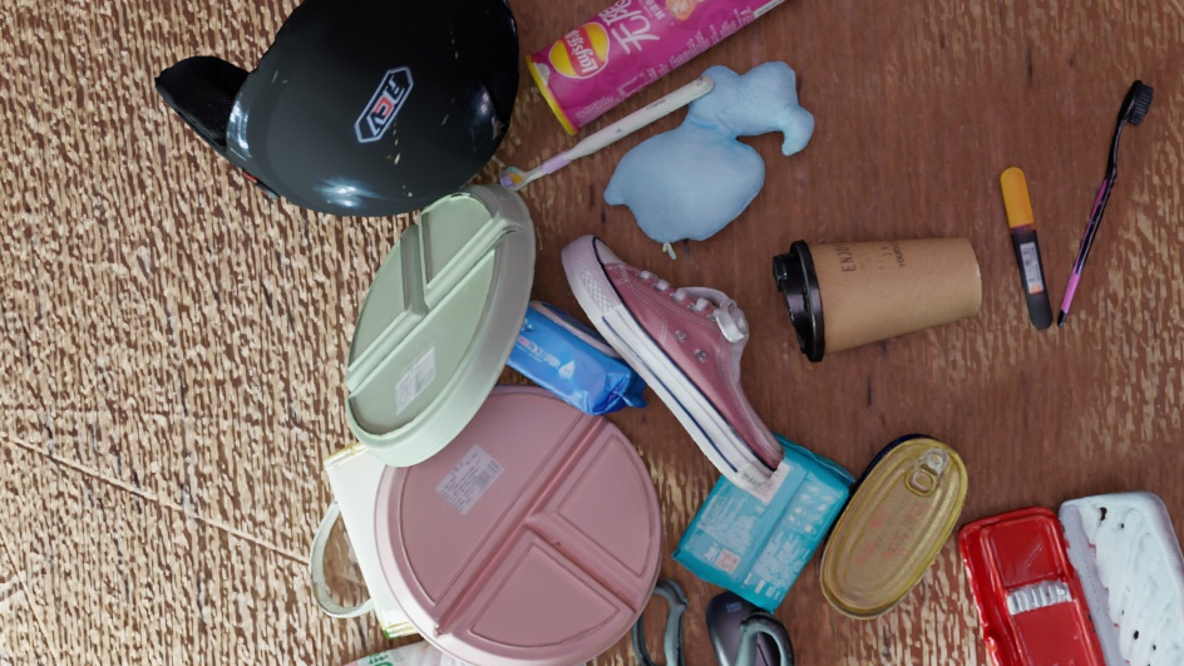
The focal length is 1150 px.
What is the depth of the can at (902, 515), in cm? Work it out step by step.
Edge pixels: (942, 442), (843, 614)
Physical size across the line of sight ≈ 15.1 cm
Apparent size = √((942 - 843)² + (614 - 442)²) = 198 px
Distance from the camera = focal length × physical size / apparent size = 1150 × 15.1 / 198 = 87.7 cm
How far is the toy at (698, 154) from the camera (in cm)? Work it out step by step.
Edge pixels: (793, 70), (641, 229)
Physical size across the line of sight ≈ 17.0 cm
Apparent size = √((793 - 641)² + (229 - 70)²) = 220 px
Distance from the camera = focal length × physical size / apparent size = 1150 × 17.0 / 220 = 88.9 cm
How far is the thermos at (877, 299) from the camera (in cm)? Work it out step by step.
Edge pixels: (786, 307), (975, 251)
Physical size across the line of sight ≈ 14.6 cm
Apparent size = √((975 - 786)² + (307 - 251)²) = 197 px
Distance from the camera = focal length × physical size / apparent size = 1150 × 14.6 / 197 = 85.2 cm
